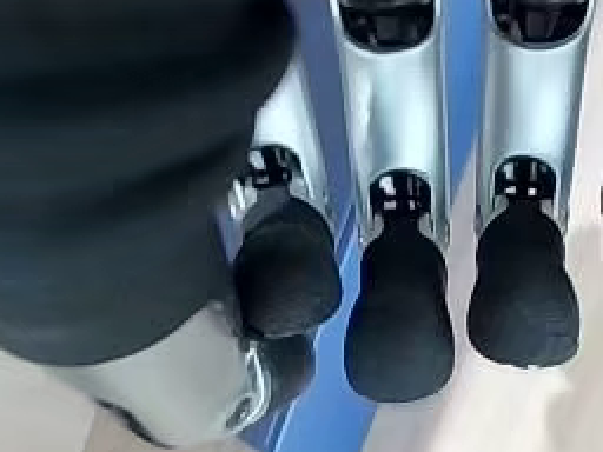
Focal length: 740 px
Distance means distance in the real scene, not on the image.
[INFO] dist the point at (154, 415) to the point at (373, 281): 0.04 metres
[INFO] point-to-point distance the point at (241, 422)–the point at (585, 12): 0.08 metres
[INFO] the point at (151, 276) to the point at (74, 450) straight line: 0.42 metres
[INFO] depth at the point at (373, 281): 0.12 metres
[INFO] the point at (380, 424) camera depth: 0.30 metres
